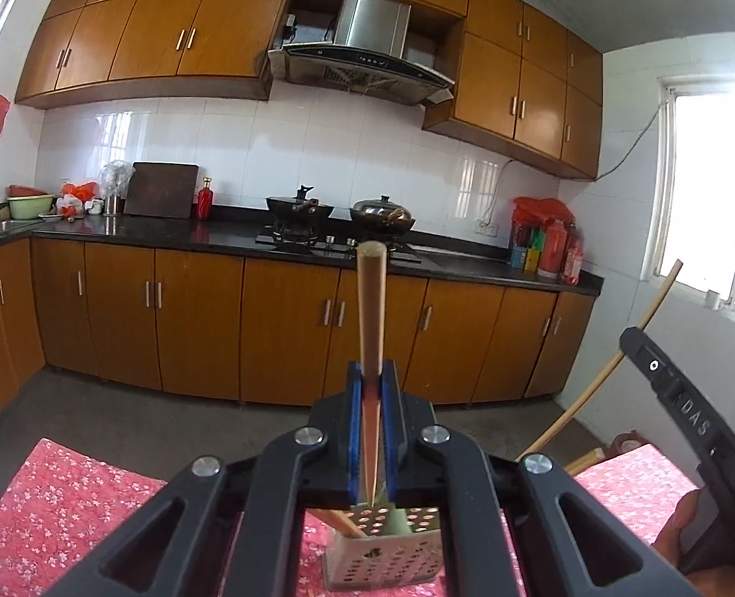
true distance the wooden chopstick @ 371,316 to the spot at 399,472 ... 1.7 inches
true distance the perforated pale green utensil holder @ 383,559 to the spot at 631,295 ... 74.6 inches
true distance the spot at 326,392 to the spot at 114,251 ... 43.8 inches
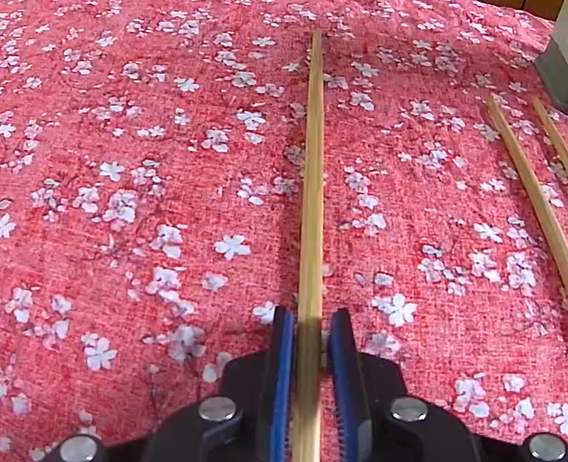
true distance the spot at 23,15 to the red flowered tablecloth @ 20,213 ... 7.4 inches
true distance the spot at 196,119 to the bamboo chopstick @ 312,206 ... 2.7 inches
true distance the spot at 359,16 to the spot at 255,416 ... 9.5 inches
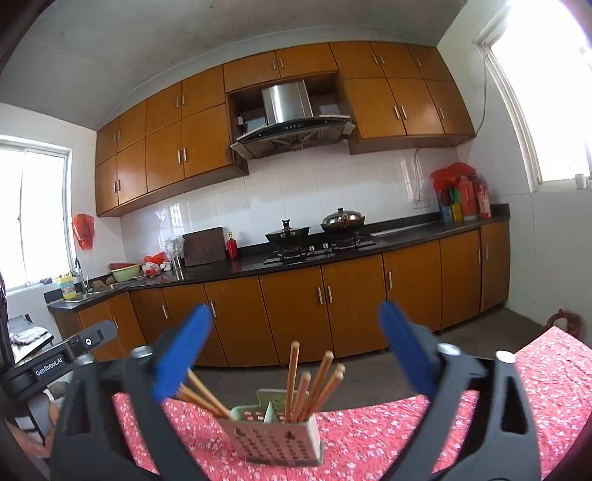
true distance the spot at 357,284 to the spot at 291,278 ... 15.7 inches
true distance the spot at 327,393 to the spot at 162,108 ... 86.9 inches
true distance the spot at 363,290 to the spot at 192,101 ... 75.1 inches
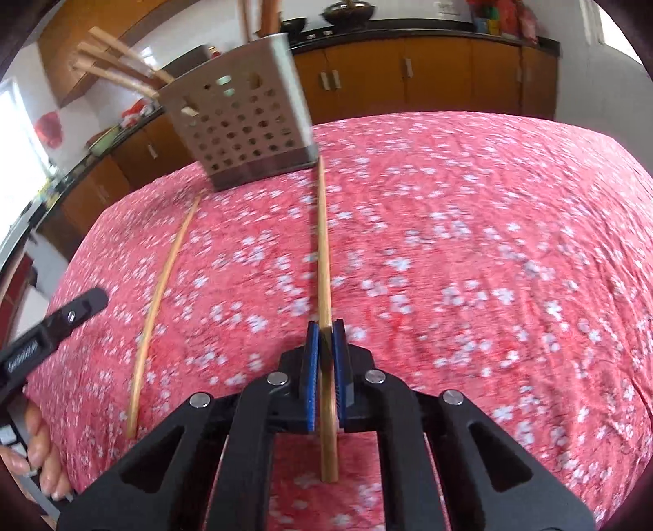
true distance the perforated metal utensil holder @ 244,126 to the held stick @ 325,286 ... 6.9 inches
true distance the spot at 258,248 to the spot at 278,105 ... 5.2 inches
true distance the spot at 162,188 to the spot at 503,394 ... 19.0 inches
